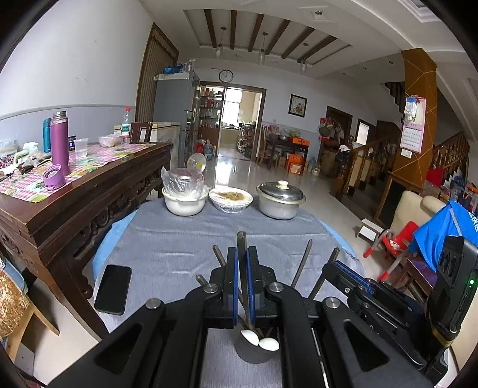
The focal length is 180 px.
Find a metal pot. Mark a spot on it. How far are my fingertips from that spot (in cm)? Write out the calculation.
Where the fingertips would meet: pixel (238, 252), depth: about 13.1 cm
Metal pot: pixel (279, 200), depth: about 69.5 cm
Forward = object depth - fingertip depth = 69.5 - 13.1 = 56.4 cm
Right of the fingertips: about 15.8 cm
Down from the fingertips: about -5.4 cm
Straight-line distance = sqrt(forward^2 + right^2 + down^2) = sqrt(56.4^2 + 15.8^2 + (-5.4)^2) = 58.8 cm
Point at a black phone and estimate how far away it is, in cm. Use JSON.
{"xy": [110, 300], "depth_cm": 28.1}
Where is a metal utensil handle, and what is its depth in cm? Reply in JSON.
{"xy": [304, 260], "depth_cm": 26.5}
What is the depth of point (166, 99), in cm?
251.2
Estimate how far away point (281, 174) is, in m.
3.929
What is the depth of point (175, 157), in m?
2.562
